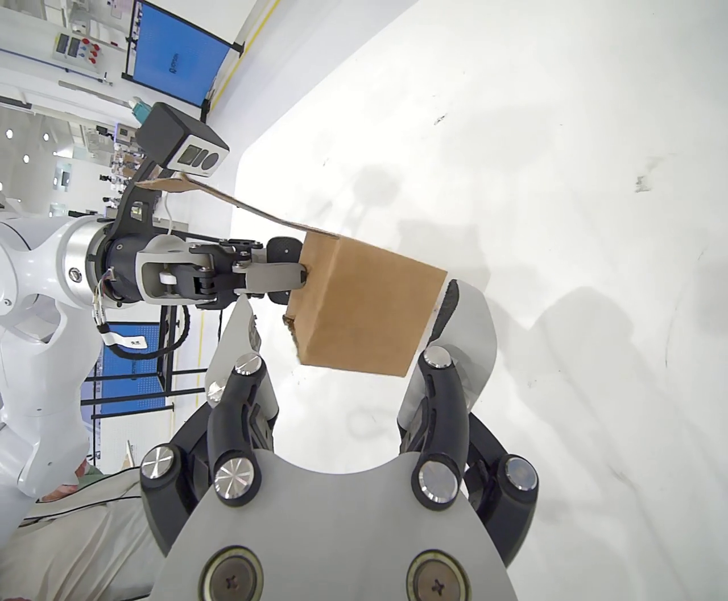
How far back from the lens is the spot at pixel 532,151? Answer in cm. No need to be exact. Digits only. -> 18
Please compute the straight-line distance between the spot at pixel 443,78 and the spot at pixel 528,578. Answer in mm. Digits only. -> 392
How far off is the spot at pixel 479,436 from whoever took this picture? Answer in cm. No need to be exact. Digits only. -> 8
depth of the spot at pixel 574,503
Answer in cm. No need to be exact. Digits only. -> 14
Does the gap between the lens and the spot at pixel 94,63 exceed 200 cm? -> yes
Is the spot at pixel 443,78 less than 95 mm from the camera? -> no
